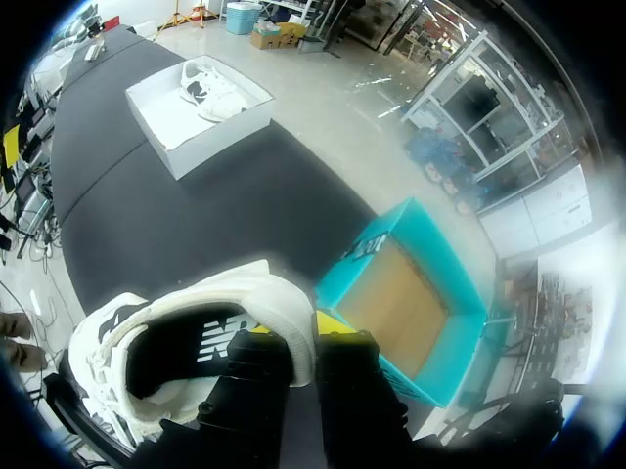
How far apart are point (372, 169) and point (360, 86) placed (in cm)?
152.7

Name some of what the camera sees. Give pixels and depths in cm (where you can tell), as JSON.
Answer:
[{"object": "sneaker", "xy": [186, 343]}, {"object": "white box", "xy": [210, 121], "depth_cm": 44.0}, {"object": "teal shoebox", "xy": [372, 244], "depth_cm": 32.2}]

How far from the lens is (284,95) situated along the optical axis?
1.698 m

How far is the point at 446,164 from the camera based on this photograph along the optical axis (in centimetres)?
175.4

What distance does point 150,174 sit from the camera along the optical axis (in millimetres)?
371

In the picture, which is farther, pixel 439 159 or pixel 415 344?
pixel 439 159

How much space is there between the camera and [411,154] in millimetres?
1950

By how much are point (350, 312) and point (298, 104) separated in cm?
194.4

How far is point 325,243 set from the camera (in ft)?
1.481

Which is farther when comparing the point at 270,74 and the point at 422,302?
the point at 270,74

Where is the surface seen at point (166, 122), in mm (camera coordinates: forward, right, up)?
(416, -393, 322)

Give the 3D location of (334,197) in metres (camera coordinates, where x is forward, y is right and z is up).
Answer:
(0.494, 0.067, 0.095)

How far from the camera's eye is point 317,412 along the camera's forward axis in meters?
0.329

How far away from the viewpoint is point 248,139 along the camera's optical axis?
1.555 ft

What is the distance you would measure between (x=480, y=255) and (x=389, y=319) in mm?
2502

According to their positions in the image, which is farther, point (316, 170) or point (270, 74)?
point (270, 74)

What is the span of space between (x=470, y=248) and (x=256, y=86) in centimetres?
258.9

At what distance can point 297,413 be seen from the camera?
0.318 metres
